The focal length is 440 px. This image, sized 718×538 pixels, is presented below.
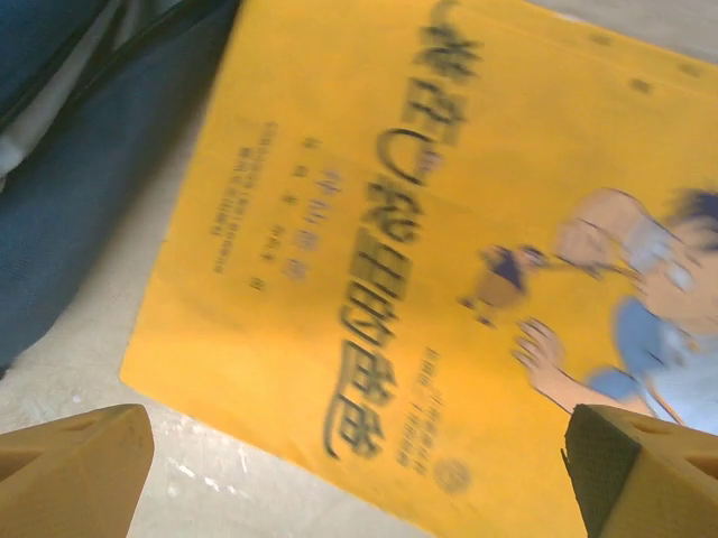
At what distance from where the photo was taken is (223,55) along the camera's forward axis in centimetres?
13.6

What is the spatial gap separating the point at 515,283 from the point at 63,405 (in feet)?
0.54

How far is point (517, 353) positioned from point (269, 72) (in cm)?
10.4

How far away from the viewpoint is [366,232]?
0.406ft

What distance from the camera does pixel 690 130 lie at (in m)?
0.11

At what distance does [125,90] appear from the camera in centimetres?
13.1

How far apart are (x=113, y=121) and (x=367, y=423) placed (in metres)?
0.12

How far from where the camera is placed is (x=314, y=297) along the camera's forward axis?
5.01 inches

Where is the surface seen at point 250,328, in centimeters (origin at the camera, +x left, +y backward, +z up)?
(3.1, -13.0, -1.8)

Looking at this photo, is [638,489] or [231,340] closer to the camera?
[638,489]

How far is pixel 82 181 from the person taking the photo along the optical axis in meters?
0.14

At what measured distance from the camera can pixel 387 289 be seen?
124mm

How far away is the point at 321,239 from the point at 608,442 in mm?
82

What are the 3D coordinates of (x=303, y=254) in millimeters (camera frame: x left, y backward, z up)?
(15, -127, 3)

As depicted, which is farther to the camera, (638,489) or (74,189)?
(74,189)

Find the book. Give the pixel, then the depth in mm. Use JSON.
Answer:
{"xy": [426, 280], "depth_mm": 123}

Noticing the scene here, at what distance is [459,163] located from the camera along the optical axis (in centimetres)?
11.9
